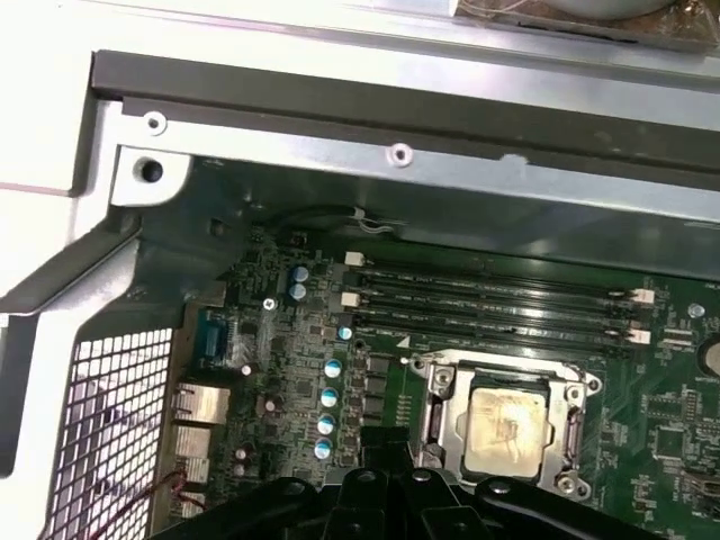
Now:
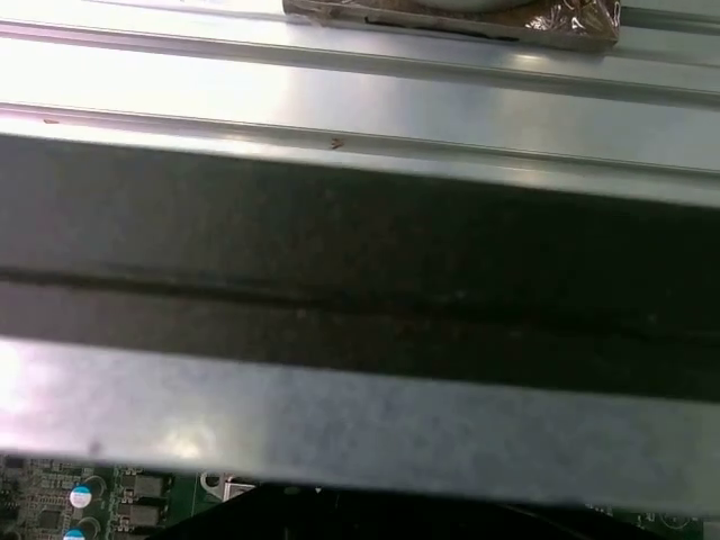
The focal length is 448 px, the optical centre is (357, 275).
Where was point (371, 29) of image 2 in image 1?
[520, 31]
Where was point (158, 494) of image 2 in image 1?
[385, 369]
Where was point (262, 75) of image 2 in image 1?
[436, 65]
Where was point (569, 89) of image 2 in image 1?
[674, 83]
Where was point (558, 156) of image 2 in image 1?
hidden
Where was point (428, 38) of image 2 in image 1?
[564, 39]
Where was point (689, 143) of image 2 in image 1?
out of view
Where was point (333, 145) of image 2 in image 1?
hidden
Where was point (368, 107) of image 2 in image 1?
[517, 93]
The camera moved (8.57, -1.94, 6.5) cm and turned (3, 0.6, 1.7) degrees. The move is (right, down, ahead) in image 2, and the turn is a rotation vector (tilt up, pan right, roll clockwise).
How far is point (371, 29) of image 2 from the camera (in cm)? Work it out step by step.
Same point in image 1: (520, 31)
Lens distortion: small
Corrected for the turn = (520, 31) rotated by (-3, -0.6, -1.7) degrees = (504, 57)
Disparity in x = 504 - 371 = 133 px
Pixels from centre = 504 - 357 = 147 px
Depth = (focal length * move right - pixels from centre * move ahead) / disparity = (448 * 8.57 - 147 * 6.5) / 133 = (3839.36 - 955.5) / 133 = 2883.86 / 133 = 21.7 cm
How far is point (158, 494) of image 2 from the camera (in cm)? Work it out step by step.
Same point in image 1: (385, 369)
Lens distortion: small
Corrected for the turn = (385, 369) rotated by (-3, -0.6, -1.7) degrees = (384, 393)
Disparity in x = 384 - 158 = 226 px
Pixels from centre = 384 - 357 = 27 px
Depth = (focal length * move right - pixels from centre * move ahead) / disparity = (448 * 8.57 - 27 * 6.5) / 226 = (3839.36 - 175.5) / 226 = 3663.86 / 226 = 16.2 cm
